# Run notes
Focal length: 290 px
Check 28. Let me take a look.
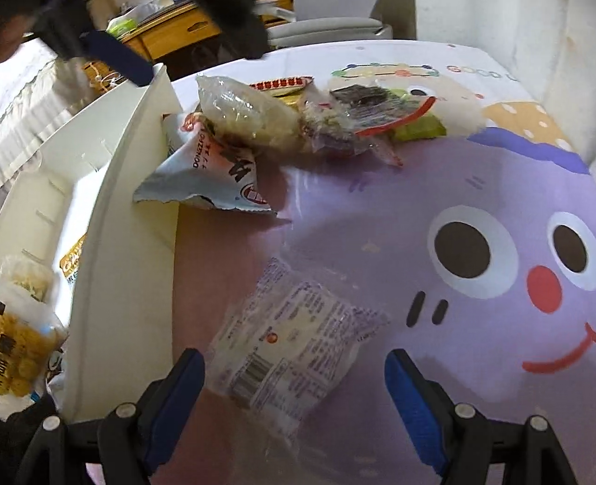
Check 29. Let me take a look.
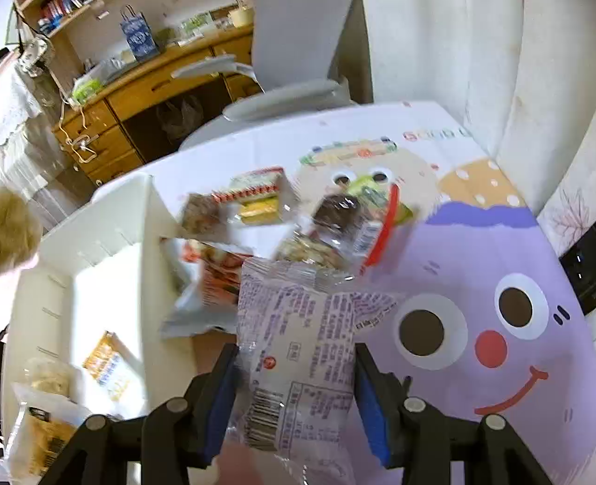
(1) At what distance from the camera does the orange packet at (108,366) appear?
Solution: 21.9 cm.
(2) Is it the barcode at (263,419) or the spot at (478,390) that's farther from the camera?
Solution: The spot at (478,390).
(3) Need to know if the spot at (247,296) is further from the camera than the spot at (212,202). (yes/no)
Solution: No.
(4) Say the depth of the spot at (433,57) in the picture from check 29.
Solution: 36.6 cm.
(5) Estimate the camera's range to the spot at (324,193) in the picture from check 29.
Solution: 32.1 cm.
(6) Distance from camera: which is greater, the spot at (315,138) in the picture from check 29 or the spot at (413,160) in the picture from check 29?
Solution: The spot at (315,138) in the picture from check 29.
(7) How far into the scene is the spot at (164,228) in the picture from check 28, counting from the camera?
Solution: 18.4 cm.
